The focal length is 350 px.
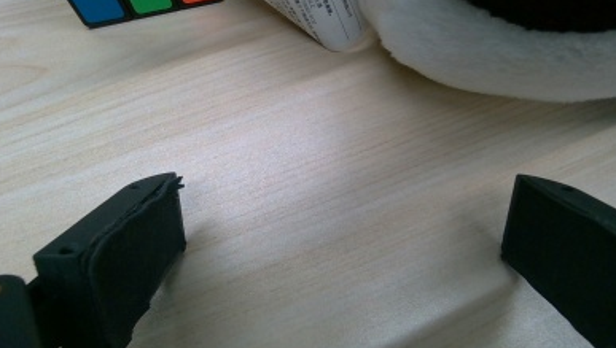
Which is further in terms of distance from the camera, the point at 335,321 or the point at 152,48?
the point at 152,48

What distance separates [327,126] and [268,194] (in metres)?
0.03

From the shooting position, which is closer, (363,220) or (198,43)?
(363,220)

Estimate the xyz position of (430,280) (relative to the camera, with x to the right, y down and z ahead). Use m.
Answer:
(0.034, 0.029, 0.095)

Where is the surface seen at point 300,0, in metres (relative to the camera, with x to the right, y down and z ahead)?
(-0.003, -0.058, 0.114)

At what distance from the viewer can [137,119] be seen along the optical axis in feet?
0.39

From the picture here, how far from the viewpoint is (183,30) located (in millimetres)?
138

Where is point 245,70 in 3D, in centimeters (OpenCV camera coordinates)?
(-2.3, -3.8, 12.8)

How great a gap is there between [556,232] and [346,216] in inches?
2.03

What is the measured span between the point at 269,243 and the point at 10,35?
0.450ft

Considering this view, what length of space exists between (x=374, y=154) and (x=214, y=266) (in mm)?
60

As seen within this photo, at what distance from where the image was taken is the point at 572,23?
6.2 centimetres

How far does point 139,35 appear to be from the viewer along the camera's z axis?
0.14 m

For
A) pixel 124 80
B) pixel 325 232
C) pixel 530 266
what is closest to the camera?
pixel 530 266

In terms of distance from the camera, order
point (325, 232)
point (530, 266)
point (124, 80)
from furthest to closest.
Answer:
point (124, 80) → point (325, 232) → point (530, 266)

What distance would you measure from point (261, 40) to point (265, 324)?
4.03 inches

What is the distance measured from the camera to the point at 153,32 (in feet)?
0.45

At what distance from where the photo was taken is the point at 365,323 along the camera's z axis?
9.0cm

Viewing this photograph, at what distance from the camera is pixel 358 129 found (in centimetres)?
11.6

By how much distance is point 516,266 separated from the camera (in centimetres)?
8.9

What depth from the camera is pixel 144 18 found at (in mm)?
141

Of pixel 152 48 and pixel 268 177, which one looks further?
pixel 152 48

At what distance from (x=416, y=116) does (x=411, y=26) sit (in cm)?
4.2
